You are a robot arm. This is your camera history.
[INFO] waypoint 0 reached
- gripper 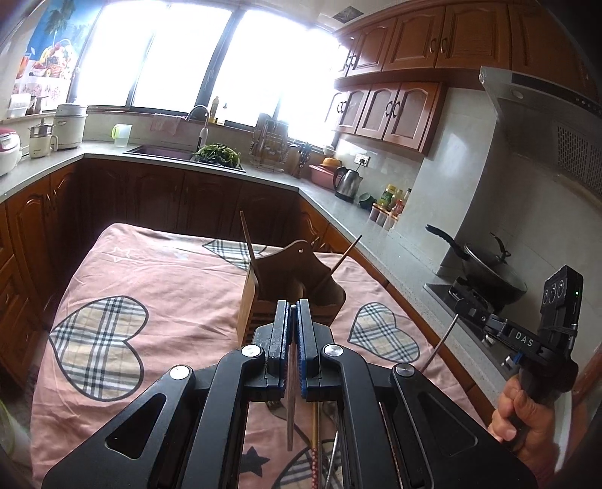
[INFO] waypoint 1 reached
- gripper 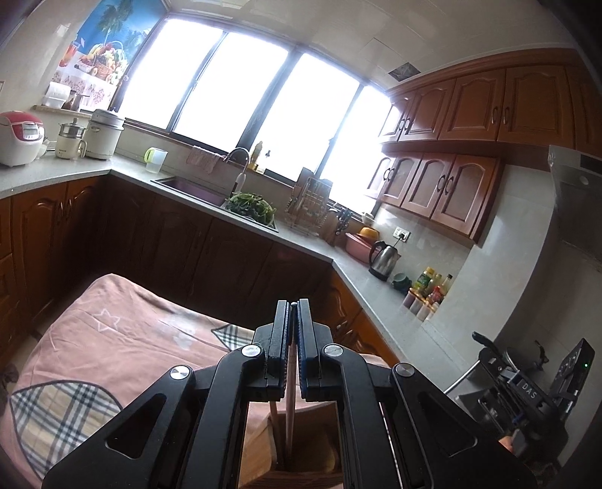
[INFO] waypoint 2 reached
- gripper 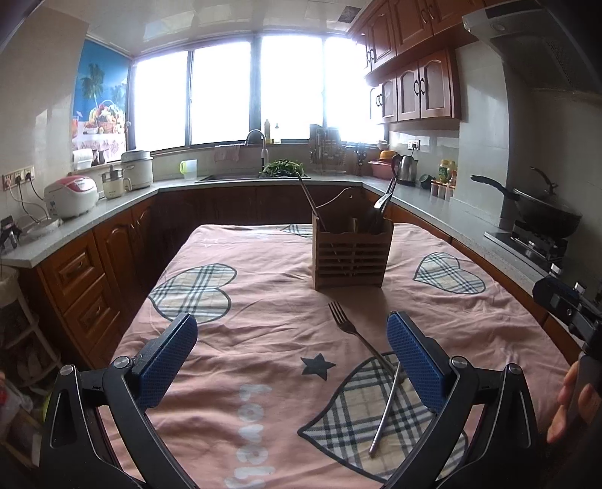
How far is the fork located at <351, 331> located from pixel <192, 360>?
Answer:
23.6 centimetres
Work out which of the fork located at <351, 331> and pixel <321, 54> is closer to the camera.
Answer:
The fork located at <351, 331>
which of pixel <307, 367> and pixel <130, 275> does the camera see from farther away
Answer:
Pixel <130, 275>
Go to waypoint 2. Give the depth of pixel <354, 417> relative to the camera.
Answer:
20.0 centimetres
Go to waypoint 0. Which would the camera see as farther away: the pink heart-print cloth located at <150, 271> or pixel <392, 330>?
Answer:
Pixel <392, 330>
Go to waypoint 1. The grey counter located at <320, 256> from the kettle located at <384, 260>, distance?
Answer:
45.5 centimetres
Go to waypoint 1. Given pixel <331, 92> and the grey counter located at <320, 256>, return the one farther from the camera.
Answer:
Pixel <331, 92>
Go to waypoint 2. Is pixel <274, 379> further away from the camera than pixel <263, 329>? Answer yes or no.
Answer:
No
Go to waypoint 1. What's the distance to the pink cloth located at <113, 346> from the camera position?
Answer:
28.0 centimetres
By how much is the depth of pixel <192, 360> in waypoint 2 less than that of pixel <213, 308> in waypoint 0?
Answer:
14.3 centimetres
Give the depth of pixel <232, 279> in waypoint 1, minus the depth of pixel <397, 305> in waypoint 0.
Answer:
69.2 centimetres
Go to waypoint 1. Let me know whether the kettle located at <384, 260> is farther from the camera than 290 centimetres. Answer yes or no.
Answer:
No
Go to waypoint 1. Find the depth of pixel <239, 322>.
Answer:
142.4 centimetres
